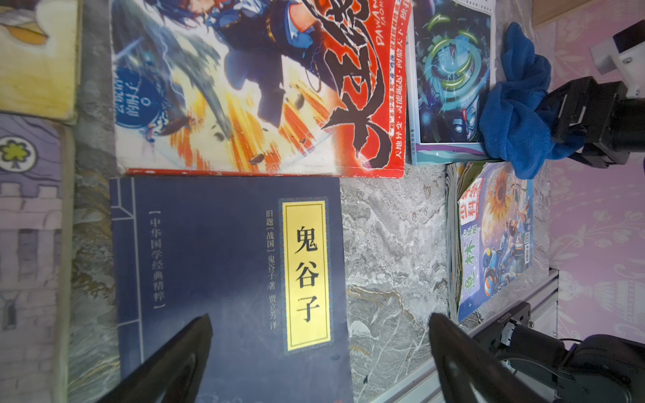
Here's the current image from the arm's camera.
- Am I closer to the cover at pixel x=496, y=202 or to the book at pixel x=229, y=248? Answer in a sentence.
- Out of the cover at pixel x=496, y=202 and the book at pixel x=229, y=248, the TCP is closer to the book.
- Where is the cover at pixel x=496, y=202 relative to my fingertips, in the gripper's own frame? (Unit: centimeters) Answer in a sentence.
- In the end effector's own frame, reaching the cover at pixel x=496, y=202 takes a move of 25.5cm right, 6.5cm down and 22.7cm forward.
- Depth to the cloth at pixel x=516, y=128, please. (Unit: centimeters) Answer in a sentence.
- From the viewpoint of this photo, the cloth at pixel x=516, y=128 is 29.8cm away.
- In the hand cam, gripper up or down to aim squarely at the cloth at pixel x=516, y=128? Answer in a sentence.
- In the camera picture, the vertical way to aim at the cloth at pixel x=516, y=128 is up.
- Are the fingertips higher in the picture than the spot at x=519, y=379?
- Yes.
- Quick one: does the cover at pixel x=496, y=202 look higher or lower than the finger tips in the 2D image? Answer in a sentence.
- The cover at pixel x=496, y=202 is higher in the 2D image.
